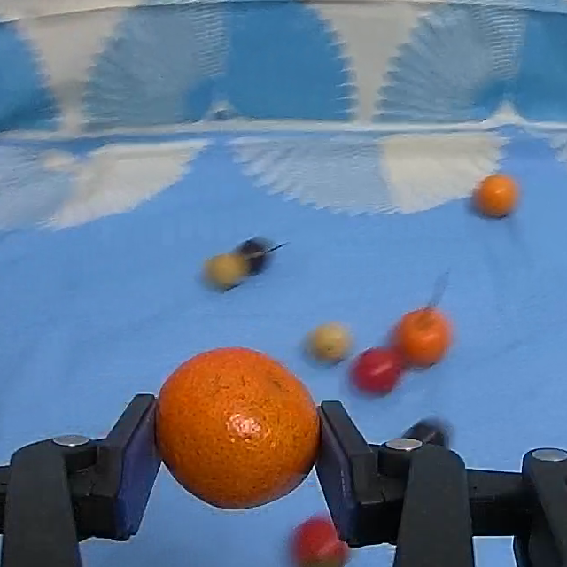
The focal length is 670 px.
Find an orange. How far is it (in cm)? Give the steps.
Position in the image: (237, 423)
Endpoints: (176, 369), (294, 487)
Apparent size = sqrt((294 - 176)**2 + (487 - 369)**2) = 167 px
Real size ~ 3.4 cm
Distance = focal length * real size / apparent size = 670 * 3.4 / 167 = 13.6 cm
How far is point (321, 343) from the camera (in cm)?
43.0
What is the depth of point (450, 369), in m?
0.416
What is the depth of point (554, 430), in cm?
36.6
